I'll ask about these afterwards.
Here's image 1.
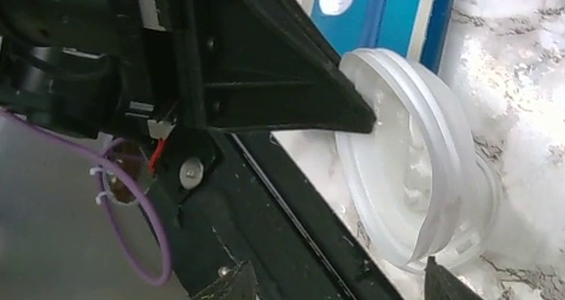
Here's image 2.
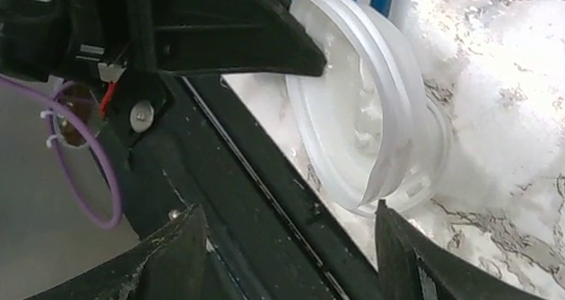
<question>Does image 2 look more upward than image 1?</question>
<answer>no</answer>
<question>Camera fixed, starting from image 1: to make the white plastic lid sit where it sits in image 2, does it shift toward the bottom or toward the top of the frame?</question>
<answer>toward the top</answer>
